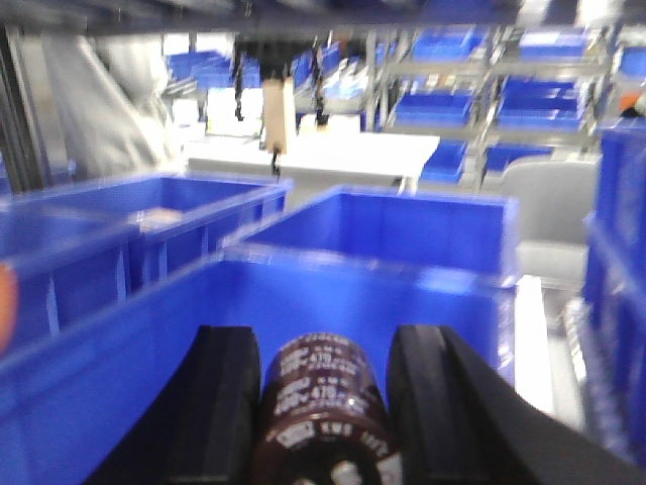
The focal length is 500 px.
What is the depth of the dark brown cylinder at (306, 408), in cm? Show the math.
Physical span ≈ 2.7 cm
Edges: (260, 408), (385, 408)
Span in the image = 385 − 260 = 125 px
Distance = focal length × physical span / span in the image = 500 × 2.7 / 125 = 10.8 cm
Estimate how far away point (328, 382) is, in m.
0.11
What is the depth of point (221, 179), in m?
1.02
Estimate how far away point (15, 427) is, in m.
0.34
